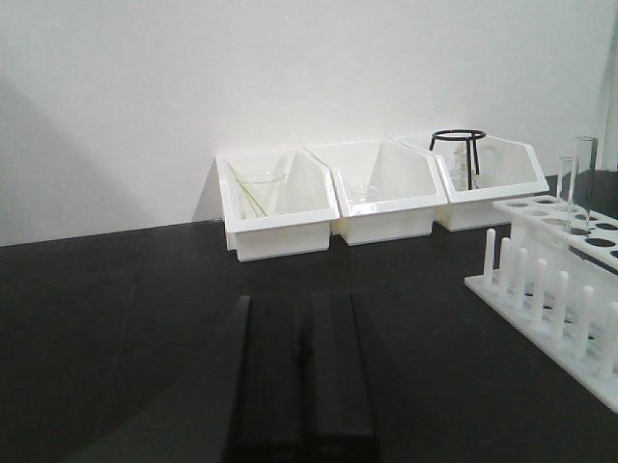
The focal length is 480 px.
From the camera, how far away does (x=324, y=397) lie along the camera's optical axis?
0.078 meters

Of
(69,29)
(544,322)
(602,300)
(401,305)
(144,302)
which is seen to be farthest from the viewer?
(69,29)

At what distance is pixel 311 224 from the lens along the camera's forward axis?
64.3cm

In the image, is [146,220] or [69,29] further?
[146,220]

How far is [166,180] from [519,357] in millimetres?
600

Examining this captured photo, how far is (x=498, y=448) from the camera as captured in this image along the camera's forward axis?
1.079 ft

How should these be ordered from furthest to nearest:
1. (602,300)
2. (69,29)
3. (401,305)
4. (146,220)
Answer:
(146,220) → (69,29) → (401,305) → (602,300)

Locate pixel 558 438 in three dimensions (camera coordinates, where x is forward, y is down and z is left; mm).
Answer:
(332, 158, -180)

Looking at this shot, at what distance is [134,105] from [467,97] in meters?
0.586

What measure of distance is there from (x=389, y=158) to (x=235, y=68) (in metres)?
0.301

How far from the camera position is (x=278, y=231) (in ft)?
2.116

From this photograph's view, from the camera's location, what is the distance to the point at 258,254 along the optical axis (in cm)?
65.5

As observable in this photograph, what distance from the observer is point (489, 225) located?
72.0 cm

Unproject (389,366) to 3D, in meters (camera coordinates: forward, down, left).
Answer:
(0.089, 0.029, -0.017)

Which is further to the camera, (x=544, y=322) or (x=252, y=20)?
(x=252, y=20)

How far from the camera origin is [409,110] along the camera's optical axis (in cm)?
86.4

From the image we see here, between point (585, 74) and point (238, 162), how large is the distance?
68.0 centimetres

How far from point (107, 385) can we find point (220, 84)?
20.12 inches

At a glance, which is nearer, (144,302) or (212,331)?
(212,331)

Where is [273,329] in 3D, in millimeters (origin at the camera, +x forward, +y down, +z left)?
(100, 25, 5)

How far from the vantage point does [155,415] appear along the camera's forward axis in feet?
0.233

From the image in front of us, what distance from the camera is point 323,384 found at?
82mm

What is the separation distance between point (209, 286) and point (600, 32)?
85.3 centimetres
